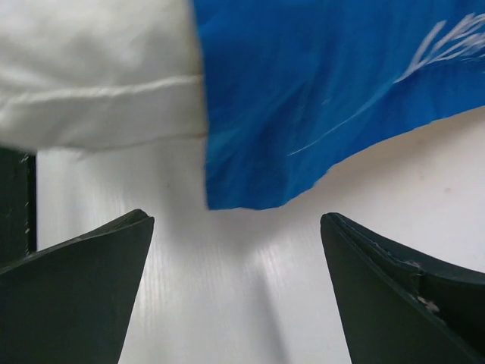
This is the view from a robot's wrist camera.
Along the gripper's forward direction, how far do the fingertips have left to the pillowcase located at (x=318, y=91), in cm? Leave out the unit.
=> 2.7
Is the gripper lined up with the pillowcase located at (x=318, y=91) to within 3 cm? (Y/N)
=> N
